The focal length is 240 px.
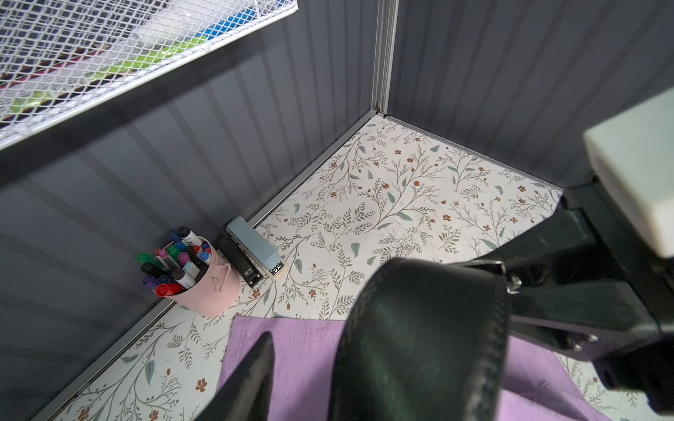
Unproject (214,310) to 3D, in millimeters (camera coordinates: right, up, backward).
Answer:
(-210, -161, -406)

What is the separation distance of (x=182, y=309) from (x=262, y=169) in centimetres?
29.5

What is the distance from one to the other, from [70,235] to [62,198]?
0.168ft

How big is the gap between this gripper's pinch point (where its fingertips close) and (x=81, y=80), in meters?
0.249

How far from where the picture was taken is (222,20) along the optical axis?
234mm

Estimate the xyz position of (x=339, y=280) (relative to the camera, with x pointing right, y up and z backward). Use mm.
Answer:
(5, -125, -449)

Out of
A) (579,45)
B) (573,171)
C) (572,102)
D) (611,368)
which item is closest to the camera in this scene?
(611,368)

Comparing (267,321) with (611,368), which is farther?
(267,321)

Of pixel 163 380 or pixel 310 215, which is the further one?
pixel 310 215

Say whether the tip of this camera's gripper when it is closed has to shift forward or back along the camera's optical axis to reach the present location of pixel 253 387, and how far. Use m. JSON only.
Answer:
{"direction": "back", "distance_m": 0.023}

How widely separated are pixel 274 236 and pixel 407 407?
47.4 cm

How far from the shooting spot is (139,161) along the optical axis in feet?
1.088

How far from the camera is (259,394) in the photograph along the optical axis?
78 millimetres

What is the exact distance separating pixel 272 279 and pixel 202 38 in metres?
0.359

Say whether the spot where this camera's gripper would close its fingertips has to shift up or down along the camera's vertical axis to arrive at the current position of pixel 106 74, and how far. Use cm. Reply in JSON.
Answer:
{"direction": "up", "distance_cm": 14.8}

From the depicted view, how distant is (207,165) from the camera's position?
414 millimetres

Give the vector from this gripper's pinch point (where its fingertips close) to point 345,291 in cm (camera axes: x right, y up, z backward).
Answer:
(1.7, -9.0, -34.2)

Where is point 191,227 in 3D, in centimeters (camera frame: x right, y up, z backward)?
(-27.5, -3.1, -44.6)

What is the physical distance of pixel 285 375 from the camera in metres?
0.367

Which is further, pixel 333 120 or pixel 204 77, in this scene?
pixel 333 120

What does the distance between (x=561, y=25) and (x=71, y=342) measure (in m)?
0.968

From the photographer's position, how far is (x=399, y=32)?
61.2 centimetres

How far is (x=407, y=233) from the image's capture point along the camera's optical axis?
497 mm

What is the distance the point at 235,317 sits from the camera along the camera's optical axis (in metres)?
0.415

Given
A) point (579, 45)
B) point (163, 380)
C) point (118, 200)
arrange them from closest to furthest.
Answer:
point (118, 200)
point (163, 380)
point (579, 45)

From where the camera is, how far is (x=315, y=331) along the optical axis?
401 mm

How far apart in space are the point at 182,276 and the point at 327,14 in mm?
508
